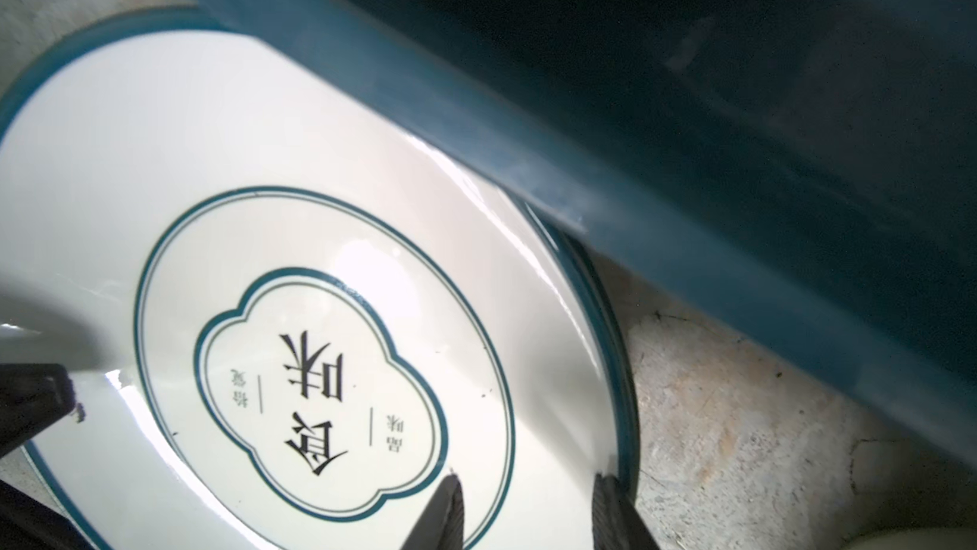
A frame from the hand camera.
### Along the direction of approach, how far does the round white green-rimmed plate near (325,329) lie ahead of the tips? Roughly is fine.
4 cm.

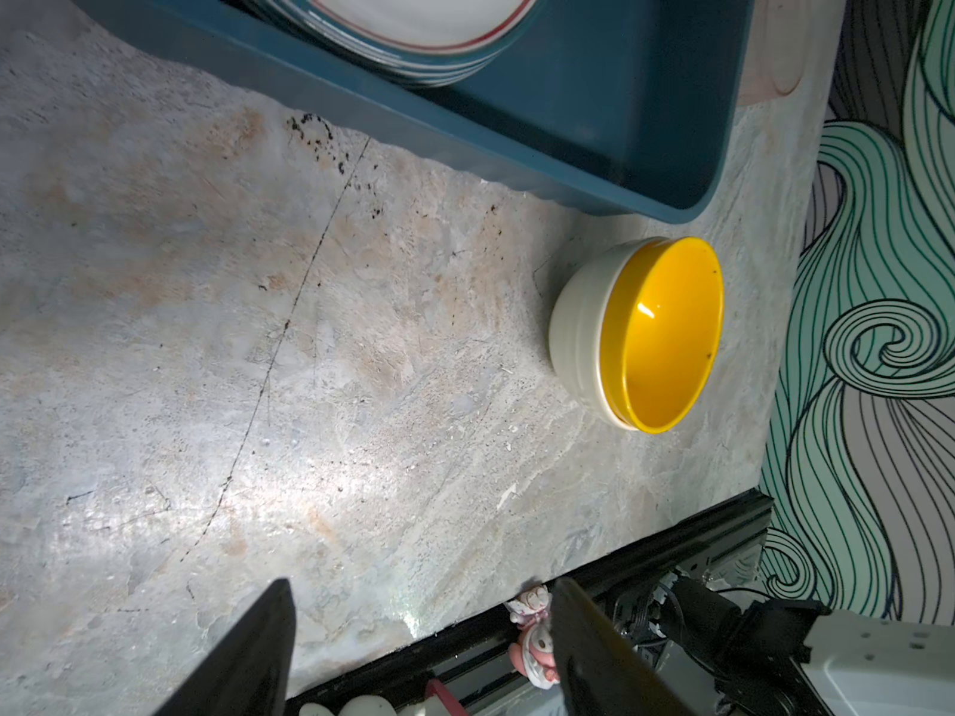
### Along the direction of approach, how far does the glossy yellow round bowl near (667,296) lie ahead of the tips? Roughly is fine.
20 cm.

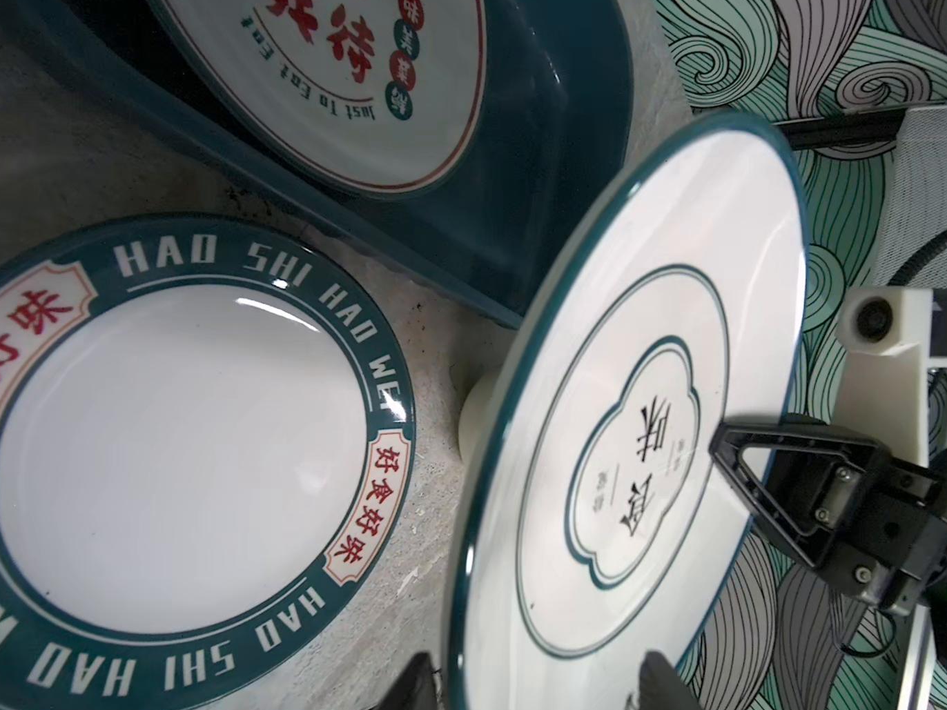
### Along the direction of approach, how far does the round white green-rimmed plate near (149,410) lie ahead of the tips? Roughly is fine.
11 cm.

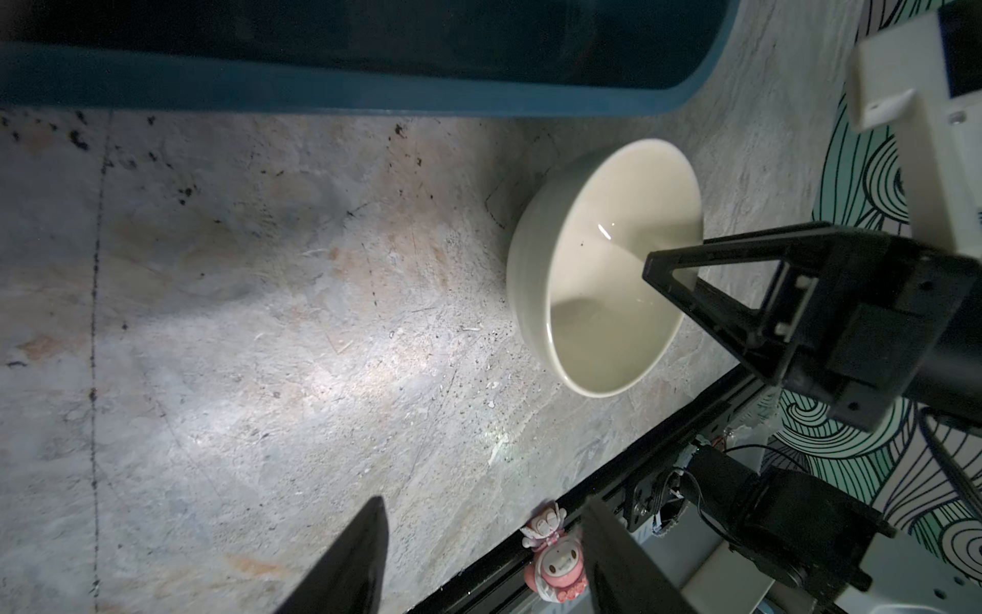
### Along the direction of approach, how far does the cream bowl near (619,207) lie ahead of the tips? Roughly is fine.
14 cm.

